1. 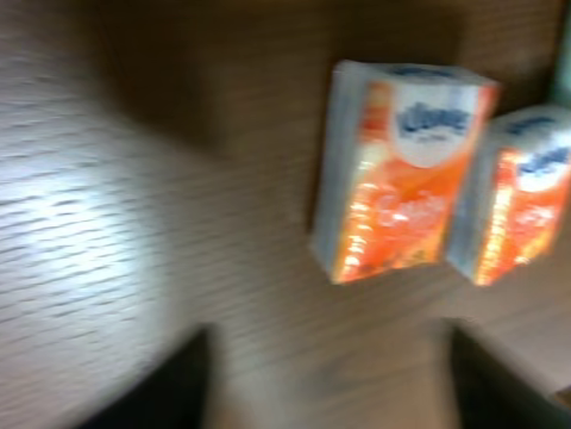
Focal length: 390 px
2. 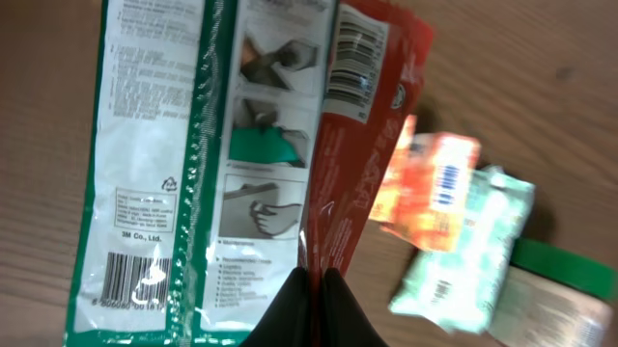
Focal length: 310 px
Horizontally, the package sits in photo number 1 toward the right.
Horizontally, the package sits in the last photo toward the right.
